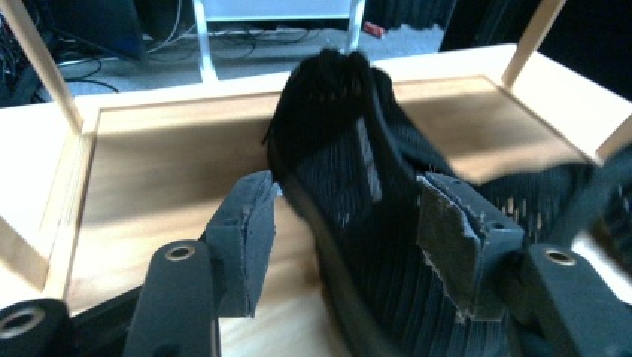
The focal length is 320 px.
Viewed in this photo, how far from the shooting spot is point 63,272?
18.0 cm

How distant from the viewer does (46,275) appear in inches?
6.97

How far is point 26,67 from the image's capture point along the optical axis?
1256 millimetres

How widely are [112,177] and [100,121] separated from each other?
0.232 feet

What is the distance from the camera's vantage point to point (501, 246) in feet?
0.223

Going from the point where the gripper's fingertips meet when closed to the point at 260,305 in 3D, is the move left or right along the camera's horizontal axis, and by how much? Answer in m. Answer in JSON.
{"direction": "left", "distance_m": 0.042}

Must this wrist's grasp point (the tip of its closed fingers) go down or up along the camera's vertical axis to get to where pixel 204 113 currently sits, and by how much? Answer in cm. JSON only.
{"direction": "up", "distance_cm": 6.5}

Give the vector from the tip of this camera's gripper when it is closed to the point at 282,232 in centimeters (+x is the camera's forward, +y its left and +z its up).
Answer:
(10.5, 3.2, -3.0)

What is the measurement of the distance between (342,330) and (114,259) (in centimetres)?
14.0

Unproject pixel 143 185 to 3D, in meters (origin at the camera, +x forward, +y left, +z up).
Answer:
(0.230, 0.122, -0.005)

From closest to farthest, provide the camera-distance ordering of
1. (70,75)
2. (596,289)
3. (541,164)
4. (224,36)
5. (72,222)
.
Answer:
(596,289) → (72,222) → (541,164) → (70,75) → (224,36)

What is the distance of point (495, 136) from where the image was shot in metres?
0.322

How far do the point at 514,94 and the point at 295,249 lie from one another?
0.331 meters

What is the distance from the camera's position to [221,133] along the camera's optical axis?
27.8 cm

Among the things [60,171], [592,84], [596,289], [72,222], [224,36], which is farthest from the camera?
[224,36]

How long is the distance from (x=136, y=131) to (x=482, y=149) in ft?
1.014

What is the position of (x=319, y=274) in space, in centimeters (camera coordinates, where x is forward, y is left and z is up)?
(19.9, -0.3, -6.0)

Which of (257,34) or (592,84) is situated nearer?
(592,84)

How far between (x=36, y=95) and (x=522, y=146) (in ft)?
5.382

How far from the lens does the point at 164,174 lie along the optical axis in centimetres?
23.9

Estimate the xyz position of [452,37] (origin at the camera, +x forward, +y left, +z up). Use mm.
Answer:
(1264, -543, 553)

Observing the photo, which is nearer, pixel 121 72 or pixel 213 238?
pixel 213 238

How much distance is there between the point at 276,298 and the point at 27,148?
0.731 feet

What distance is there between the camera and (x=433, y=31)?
2246 millimetres

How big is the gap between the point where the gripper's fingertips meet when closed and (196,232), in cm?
13.4

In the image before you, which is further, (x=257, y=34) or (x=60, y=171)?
(x=257, y=34)

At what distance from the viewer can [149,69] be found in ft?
4.999
